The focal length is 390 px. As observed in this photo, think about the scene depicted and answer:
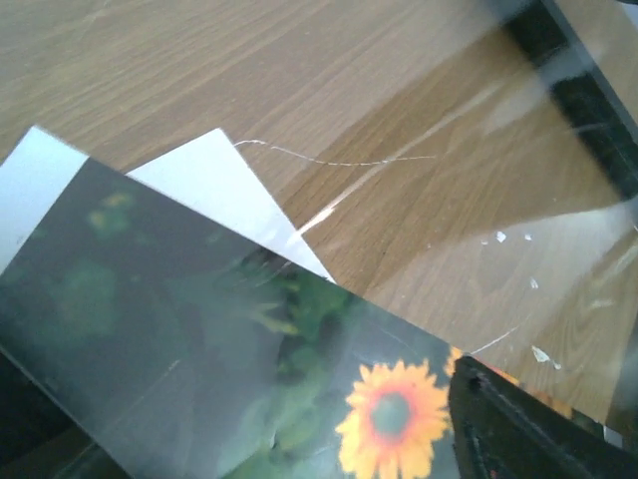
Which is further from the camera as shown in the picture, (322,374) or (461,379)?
(322,374)

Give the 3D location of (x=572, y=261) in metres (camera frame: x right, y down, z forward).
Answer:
(0.150, 0.011, 0.227)

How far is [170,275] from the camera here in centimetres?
12.2

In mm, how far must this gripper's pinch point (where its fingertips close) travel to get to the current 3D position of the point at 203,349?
44

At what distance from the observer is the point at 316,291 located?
14.4 centimetres

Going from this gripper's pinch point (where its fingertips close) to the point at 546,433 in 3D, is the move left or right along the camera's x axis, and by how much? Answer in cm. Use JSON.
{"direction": "right", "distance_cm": 3.4}

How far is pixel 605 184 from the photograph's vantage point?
0.887 ft

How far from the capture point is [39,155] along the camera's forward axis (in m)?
0.114

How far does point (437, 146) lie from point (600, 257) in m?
0.139

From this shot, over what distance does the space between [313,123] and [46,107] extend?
94 mm

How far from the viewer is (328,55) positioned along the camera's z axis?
179mm

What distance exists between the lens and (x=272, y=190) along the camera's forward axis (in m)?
0.147

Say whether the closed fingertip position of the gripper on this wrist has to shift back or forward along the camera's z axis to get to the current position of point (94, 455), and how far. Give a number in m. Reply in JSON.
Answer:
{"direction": "back", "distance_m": 0.038}

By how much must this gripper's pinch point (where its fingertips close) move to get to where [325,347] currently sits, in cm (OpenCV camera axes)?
(0.2, 0.3, 4.5)

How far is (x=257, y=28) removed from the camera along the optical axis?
0.164 metres

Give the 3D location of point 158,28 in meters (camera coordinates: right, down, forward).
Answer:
(-0.059, -0.079, 0.142)

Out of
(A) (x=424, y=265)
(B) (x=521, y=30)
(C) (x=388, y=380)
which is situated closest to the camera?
(C) (x=388, y=380)

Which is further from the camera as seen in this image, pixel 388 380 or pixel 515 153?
pixel 515 153

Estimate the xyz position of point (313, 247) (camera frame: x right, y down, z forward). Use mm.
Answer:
(-2, 2, 149)

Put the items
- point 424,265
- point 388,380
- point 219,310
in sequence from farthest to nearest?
point 424,265
point 388,380
point 219,310

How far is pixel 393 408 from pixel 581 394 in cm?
12.3

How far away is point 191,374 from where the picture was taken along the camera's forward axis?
0.386 ft

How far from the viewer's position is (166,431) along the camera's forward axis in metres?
0.082

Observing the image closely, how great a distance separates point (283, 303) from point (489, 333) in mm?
104

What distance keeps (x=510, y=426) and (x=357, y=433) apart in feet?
0.271

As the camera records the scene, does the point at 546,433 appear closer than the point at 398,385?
Yes
